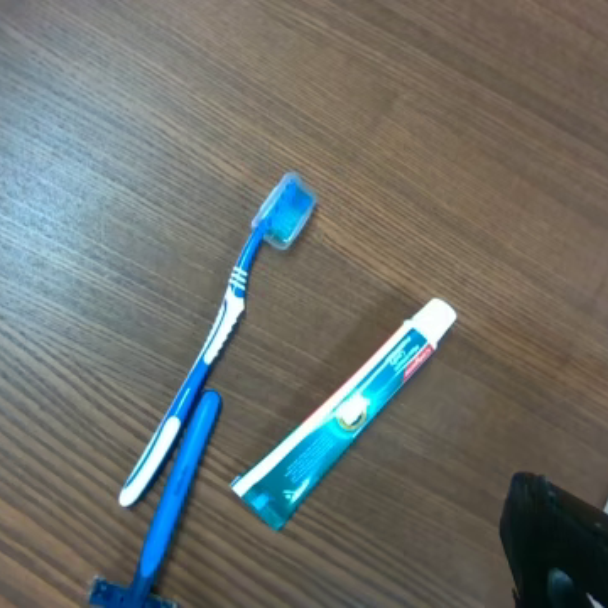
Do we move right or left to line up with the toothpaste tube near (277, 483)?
My answer: right.
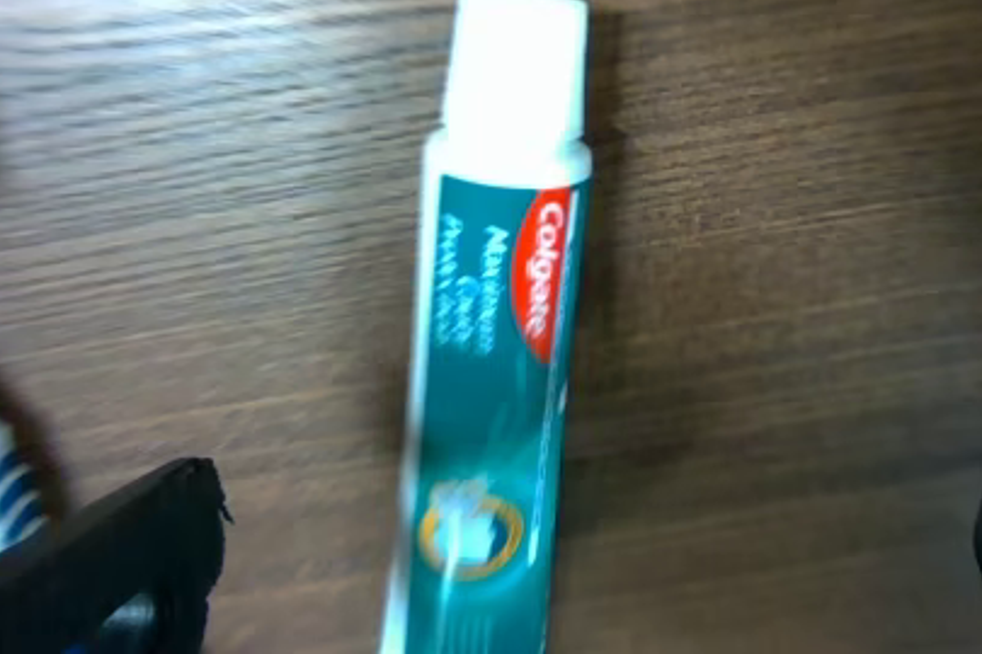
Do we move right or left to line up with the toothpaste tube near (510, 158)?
My answer: left.
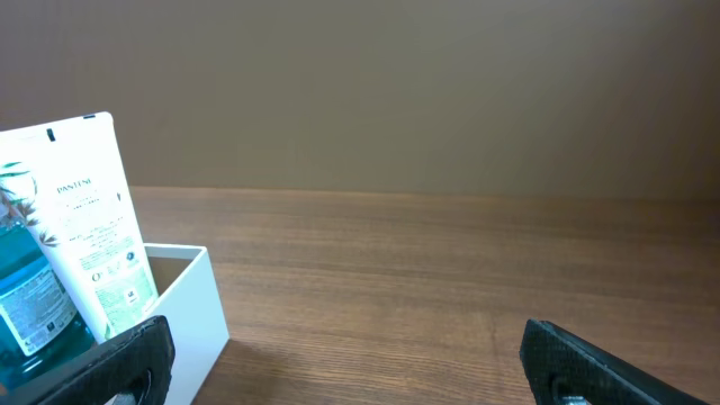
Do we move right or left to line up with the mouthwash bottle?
My answer: left.
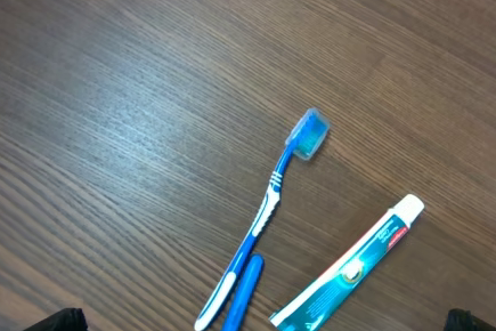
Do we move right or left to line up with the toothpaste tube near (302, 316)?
My answer: right.
